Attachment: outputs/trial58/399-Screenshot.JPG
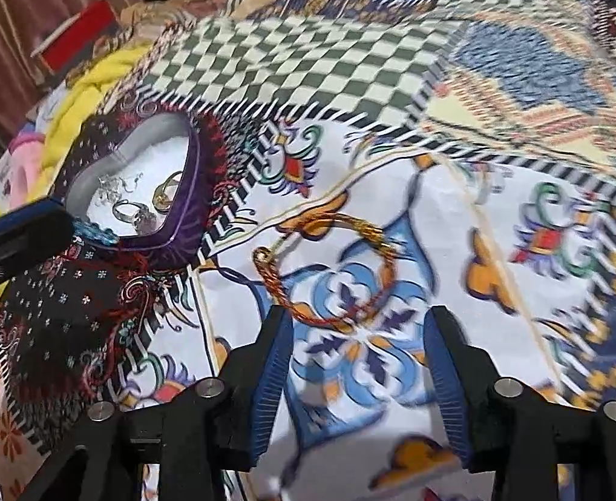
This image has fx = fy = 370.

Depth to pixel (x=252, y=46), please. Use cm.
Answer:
26.5 centimeters
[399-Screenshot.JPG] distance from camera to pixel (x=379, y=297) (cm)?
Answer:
16.9 centimeters
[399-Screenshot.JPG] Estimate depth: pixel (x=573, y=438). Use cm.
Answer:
5.8 centimeters
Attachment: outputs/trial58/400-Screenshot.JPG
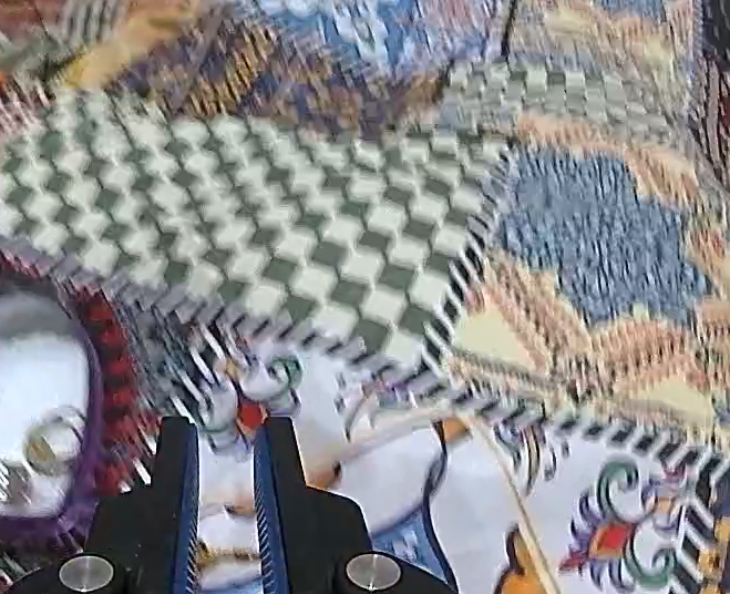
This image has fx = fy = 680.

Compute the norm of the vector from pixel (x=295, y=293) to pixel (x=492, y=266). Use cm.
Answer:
8.5 centimeters
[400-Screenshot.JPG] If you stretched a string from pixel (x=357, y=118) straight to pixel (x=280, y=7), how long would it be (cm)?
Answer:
12.5 centimeters
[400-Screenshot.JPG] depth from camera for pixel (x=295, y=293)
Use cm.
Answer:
26.6 centimeters
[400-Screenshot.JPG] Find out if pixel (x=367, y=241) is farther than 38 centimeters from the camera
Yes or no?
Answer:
no
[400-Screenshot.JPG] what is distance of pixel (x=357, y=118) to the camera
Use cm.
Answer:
44.7 centimeters
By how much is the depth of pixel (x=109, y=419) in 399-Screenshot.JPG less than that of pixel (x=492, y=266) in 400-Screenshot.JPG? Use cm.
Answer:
21.7 centimeters
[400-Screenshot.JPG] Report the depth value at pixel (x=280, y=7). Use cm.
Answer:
49.1 centimeters
